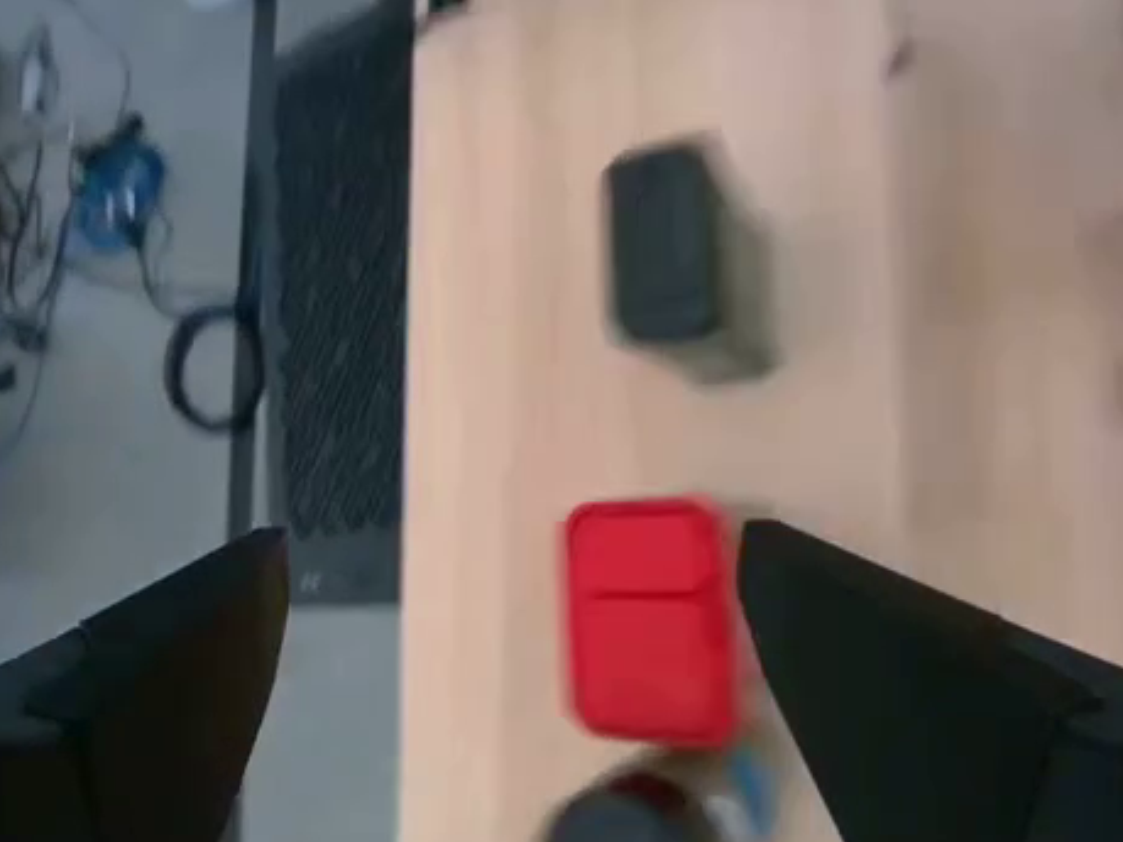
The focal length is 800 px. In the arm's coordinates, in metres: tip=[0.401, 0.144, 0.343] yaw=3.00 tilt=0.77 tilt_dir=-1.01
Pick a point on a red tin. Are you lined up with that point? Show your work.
Red tin: at (649, 615)
Going straight down, the gripper lands at: (788, 577)
Offset right in the image ≈ -0.023 m
Offset up in the image ≈ -0.010 m
Image right, in the arm's axes = (cos(yaw), sin(yaw)) = (cos(3.00), sin(3.00)) = (-0.990, 0.141)
Image up, in the arm's axes = (-sin(yaw), cos(yaw)) = (-0.141, -0.990)
Move = offset right × image right + offset up × image up = -0.023 × (-0.990, 0.141) + (-0.010) × (-0.141, -0.990) = (0.024, 0.007) m
Goal = tip + move = (0.401, 0.144) + (0.024, 0.007) = (0.425, 0.151) m
Distance to move = √(0.024² + 0.007²) = 0.025 m
Lined up (within 0.02 m)? 0.025 ≥ 0.02, so no
